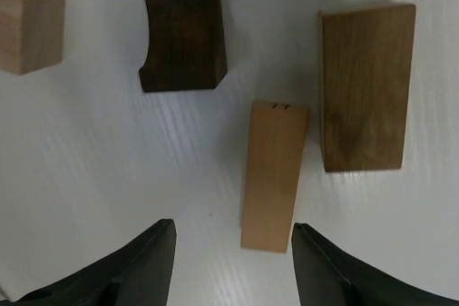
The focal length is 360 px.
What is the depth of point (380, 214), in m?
0.18
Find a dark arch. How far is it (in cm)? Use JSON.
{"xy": [180, 22], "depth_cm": 13.1}
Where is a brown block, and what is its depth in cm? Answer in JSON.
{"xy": [366, 85], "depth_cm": 12.3}
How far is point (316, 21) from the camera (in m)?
0.14
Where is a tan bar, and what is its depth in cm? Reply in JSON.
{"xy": [275, 177], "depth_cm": 16.2}
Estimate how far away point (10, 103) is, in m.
0.18
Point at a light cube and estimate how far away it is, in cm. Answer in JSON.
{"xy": [4, 22], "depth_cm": 12.8}
